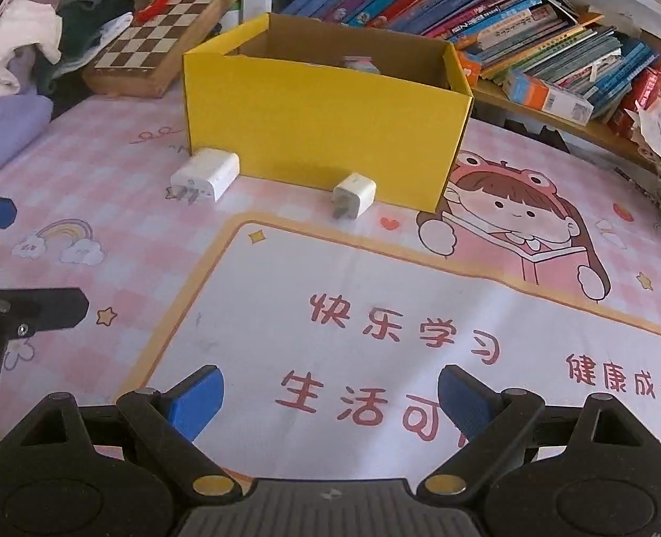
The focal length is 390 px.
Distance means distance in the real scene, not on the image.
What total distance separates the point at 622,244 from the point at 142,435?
0.486m

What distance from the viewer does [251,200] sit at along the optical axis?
336 mm

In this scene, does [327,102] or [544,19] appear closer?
[327,102]

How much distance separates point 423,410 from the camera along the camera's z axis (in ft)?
0.718

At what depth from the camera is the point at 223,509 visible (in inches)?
1.86

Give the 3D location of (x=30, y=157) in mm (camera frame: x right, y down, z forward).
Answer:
(-366, -138, 365)

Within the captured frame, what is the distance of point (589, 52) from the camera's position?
0.464 metres

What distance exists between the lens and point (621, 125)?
0.519m

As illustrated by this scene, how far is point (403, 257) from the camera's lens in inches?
12.10

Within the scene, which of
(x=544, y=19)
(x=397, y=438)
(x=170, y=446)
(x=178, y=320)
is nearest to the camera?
(x=170, y=446)

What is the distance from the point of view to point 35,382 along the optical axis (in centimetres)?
19.5

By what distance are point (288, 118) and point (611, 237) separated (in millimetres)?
376

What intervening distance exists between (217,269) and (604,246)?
1.291 feet

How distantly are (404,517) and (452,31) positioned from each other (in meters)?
0.658

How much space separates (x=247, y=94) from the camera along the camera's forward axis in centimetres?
29.8

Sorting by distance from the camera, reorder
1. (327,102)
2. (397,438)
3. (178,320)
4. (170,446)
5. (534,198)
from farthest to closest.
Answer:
(534,198) → (327,102) → (178,320) → (397,438) → (170,446)

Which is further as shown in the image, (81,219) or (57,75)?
(57,75)

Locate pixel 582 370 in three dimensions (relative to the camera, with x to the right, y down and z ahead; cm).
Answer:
(19.0, 7.6, 24.7)

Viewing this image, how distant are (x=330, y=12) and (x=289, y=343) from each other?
56.8 centimetres

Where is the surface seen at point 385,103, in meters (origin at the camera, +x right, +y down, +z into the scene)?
(0.042, -0.127, 0.284)

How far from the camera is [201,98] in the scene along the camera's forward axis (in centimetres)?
30.7

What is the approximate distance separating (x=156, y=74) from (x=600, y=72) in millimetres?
683
